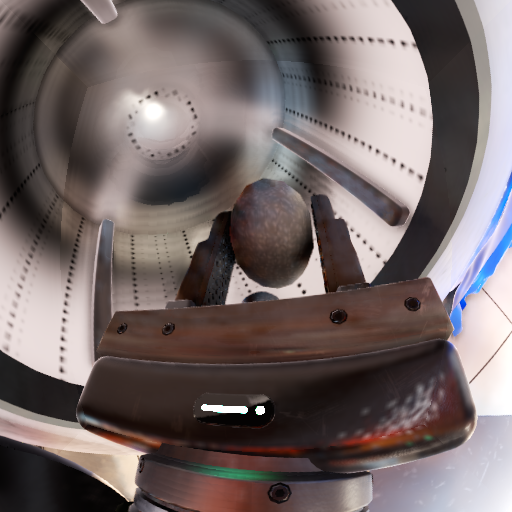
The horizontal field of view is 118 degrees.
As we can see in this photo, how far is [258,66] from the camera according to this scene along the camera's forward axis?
336 mm

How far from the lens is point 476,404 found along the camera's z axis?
319 millimetres

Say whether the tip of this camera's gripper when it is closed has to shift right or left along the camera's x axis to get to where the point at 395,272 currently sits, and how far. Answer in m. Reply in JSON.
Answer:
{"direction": "right", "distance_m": 0.108}

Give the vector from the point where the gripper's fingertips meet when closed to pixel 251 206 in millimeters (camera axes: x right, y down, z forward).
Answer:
(-13, 2, -40)

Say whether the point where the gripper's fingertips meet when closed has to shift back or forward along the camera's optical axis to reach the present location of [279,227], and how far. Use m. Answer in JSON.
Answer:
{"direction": "back", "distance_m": 0.043}

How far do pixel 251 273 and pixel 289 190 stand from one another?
4.6cm

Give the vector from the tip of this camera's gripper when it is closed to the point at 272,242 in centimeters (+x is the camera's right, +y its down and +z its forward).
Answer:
(-0.4, 1.8, -4.2)

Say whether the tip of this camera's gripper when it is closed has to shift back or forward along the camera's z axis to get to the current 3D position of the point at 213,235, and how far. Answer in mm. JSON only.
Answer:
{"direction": "back", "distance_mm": 19}

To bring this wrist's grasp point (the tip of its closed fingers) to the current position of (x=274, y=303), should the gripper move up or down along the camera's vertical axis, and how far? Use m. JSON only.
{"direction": "down", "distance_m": 0.038}

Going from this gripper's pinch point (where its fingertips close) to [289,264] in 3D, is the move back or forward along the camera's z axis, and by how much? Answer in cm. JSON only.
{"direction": "back", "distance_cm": 3.6}

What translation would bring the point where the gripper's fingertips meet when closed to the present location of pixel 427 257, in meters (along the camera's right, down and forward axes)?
(0.121, 0.026, 0.008)

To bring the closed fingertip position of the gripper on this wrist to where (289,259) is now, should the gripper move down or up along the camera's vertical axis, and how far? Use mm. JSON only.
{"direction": "down", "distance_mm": 26}

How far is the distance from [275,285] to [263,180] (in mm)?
54

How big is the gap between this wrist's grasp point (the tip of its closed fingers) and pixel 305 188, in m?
0.264

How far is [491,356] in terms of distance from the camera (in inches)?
14.26

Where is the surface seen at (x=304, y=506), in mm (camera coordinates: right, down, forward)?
(8, 43, 26)

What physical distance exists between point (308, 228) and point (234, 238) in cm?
3.7

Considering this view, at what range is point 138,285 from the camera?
367mm

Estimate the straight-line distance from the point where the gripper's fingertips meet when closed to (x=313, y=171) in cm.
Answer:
26.1

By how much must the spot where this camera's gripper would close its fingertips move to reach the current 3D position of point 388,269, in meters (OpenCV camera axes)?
(0.104, 0.036, 0.043)
